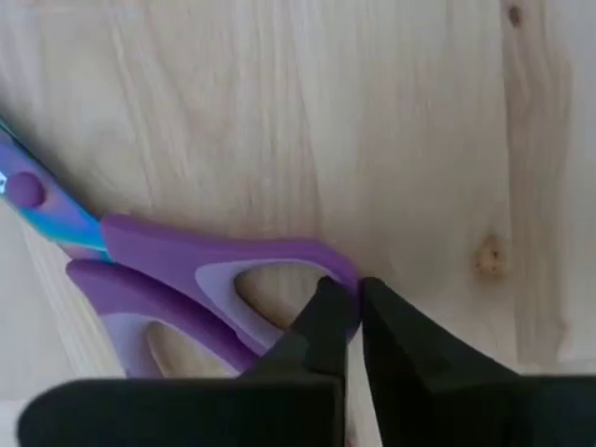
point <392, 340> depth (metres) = 0.071
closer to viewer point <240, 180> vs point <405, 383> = point <405, 383>
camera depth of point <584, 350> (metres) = 0.087
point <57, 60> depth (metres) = 0.101
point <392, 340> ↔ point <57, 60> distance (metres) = 0.102
